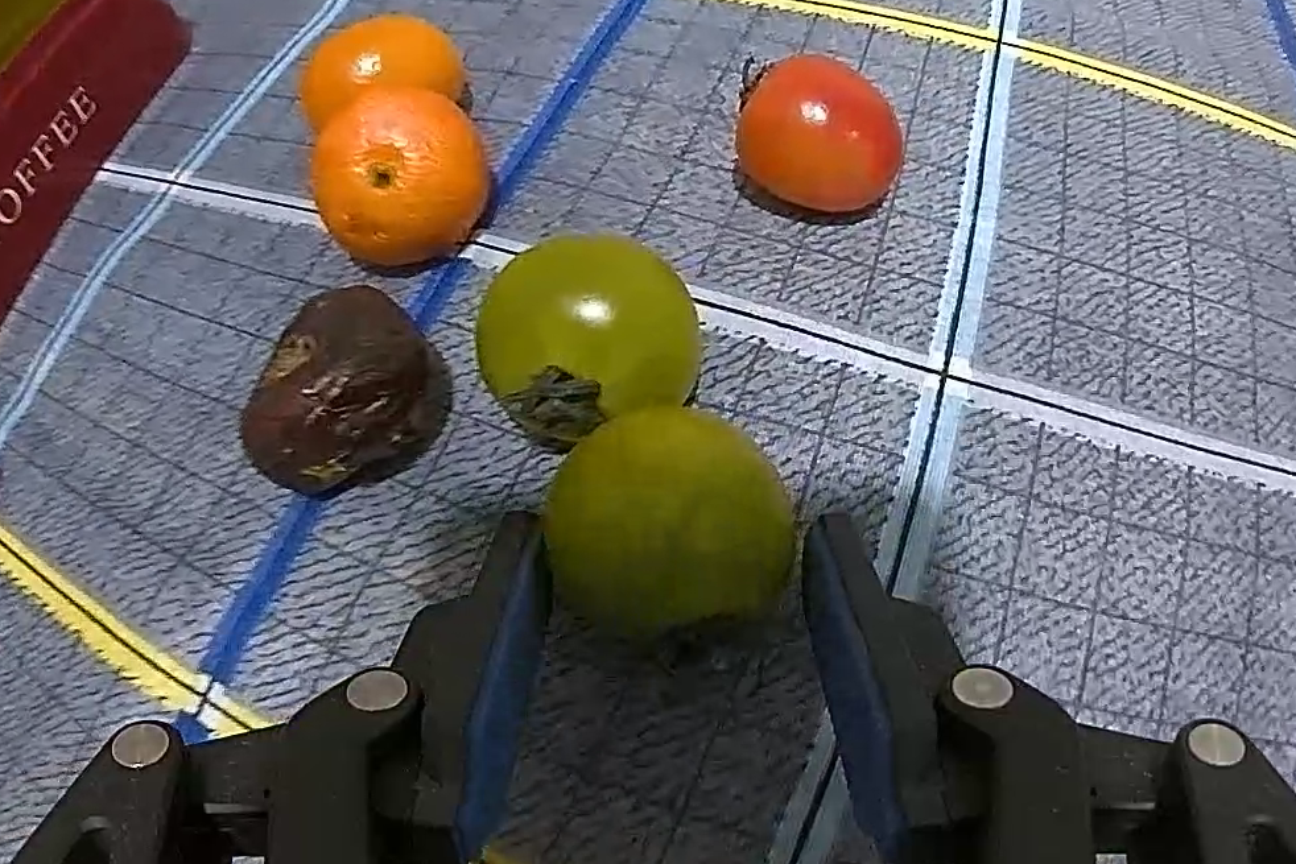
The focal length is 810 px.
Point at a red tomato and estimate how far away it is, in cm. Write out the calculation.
Pixel: (814, 124)
Endpoints: (740, 118), (901, 150)
Span in pixels = sqrt((901 - 740)**2 + (150 - 118)**2) = 164 px
Real span ~ 3.3 cm
Depth = focal length * real span / span in pixels = 810 * 3.3 / 164 = 16.3 cm
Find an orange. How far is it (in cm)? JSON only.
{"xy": [397, 160], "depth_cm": 15.1}
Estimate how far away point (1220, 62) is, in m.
0.196
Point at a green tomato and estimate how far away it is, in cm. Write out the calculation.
Pixel: (587, 327)
Endpoints: (480, 372), (688, 293)
Span in pixels = sqrt((688 - 480)**2 + (372 - 293)**2) = 222 px
Real span ~ 3.5 cm
Depth = focal length * real span / span in pixels = 810 * 3.5 / 222 = 12.8 cm
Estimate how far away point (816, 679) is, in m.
0.118
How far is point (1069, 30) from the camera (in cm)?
20.4
